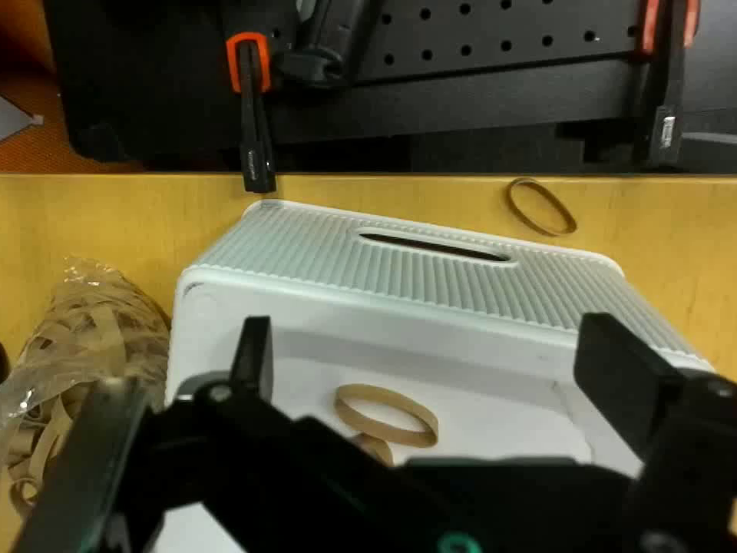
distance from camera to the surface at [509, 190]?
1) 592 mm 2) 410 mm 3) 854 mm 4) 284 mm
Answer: 2
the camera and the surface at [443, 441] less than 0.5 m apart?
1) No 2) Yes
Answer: 2
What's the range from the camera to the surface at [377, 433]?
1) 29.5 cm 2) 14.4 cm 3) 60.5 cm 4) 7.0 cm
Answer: 1
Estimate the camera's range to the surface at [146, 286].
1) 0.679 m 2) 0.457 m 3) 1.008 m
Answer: 2
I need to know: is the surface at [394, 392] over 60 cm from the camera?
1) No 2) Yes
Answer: 1
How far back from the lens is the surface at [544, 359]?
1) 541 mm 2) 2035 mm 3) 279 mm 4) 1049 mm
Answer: 3
